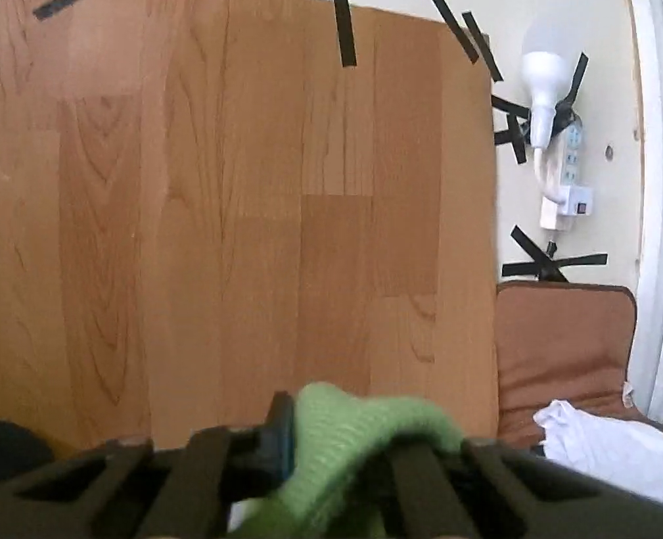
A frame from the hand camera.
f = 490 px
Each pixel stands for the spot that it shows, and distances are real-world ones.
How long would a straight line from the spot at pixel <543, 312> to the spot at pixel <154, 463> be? roughly 28.3 in
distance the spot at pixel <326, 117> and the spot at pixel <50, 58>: roughly 13.5 in
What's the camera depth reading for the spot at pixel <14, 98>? roughly 18.7 in
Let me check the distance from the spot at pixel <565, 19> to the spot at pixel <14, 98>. roughly 32.2 in
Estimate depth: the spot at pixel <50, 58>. roughly 18.9 in
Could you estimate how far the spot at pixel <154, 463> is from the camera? roughly 3.4 in
